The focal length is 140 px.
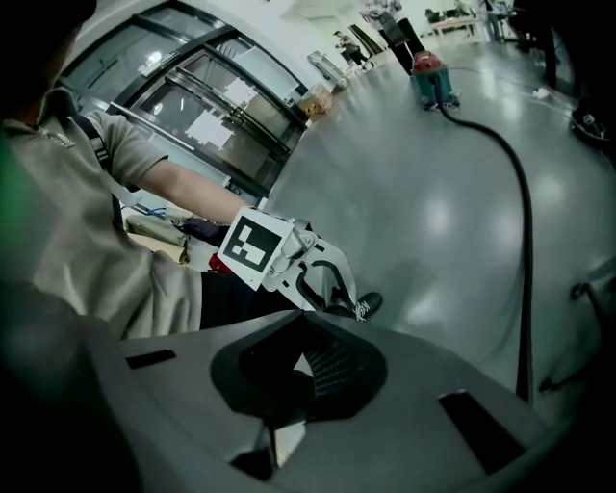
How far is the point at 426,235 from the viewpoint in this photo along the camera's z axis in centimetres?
61.6

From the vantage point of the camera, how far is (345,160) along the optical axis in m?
1.316

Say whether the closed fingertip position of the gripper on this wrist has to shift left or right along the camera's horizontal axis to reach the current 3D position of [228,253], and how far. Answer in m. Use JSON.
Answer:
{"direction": "left", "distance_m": 0.085}

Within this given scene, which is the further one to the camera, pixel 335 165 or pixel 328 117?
pixel 328 117

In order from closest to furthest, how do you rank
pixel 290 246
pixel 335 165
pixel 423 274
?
pixel 290 246 < pixel 423 274 < pixel 335 165

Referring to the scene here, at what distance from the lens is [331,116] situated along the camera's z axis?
203.3 cm

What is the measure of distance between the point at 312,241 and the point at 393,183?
0.972m

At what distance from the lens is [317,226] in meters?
1.228

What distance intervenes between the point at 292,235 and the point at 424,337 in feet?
2.437

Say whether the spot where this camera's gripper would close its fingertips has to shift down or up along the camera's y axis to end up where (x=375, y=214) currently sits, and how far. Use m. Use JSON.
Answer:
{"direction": "up", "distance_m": 0.220}

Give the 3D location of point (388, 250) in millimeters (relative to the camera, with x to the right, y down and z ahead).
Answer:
(465, 59, 741)

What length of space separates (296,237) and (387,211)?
85.6cm

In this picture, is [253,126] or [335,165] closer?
[335,165]

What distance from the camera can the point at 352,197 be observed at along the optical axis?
3.504 feet

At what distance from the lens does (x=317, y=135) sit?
207.9 centimetres

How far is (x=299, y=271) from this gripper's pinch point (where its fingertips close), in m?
0.090

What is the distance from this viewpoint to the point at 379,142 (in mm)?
1077

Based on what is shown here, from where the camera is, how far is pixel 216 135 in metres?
1.633

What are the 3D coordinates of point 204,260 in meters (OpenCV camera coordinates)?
(-1.136, 0.232, 1.475)

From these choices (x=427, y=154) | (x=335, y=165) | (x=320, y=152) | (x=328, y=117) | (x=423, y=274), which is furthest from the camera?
(x=328, y=117)

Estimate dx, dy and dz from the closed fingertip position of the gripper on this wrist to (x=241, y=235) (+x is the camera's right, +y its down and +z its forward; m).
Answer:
(-0.067, -0.059, 0.057)

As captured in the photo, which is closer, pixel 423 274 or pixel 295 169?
pixel 423 274

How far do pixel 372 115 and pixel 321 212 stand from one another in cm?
137.6

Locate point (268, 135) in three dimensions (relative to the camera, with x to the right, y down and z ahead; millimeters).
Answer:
(-606, -1765, 2116)

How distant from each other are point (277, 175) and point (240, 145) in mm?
789

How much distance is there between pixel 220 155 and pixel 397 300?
2492mm

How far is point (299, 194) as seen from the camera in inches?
64.96
